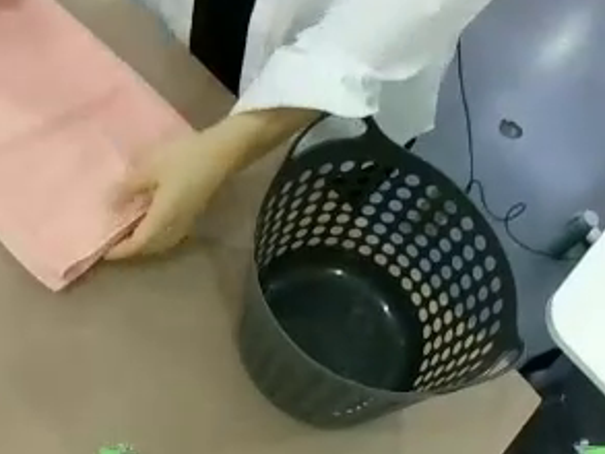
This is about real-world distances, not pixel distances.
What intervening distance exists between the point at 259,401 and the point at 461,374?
0.21 metres

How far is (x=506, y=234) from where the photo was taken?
2069 millimetres

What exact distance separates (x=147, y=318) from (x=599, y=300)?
58.0cm

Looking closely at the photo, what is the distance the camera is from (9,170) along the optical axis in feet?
2.54

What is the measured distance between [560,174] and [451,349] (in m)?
1.69

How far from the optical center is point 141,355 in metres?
0.73

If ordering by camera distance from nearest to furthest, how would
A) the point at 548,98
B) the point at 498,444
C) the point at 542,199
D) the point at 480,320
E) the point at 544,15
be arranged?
the point at 480,320, the point at 498,444, the point at 542,199, the point at 548,98, the point at 544,15

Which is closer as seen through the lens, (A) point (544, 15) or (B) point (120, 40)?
(B) point (120, 40)

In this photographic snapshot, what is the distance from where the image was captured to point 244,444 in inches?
28.18

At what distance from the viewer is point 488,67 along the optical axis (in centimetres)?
237.6

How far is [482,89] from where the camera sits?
231.5cm

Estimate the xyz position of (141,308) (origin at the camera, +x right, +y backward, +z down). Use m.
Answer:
(-0.167, -0.757, 0.083)

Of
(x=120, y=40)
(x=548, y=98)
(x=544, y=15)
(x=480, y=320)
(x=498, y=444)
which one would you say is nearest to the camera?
(x=480, y=320)

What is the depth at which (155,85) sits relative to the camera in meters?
0.90

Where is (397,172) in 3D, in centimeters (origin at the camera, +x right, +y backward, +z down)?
(9.1, -71.4, -5.3)

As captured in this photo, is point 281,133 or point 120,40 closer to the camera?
point 281,133

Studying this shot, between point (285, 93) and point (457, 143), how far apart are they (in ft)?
5.08

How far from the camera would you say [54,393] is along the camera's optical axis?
69.0cm

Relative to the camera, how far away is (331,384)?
620 mm

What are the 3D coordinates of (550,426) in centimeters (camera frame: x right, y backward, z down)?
(62.6, -176.7, 50.0)

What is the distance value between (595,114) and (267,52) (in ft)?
6.30

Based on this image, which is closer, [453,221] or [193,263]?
[453,221]

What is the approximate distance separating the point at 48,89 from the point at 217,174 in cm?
26.5
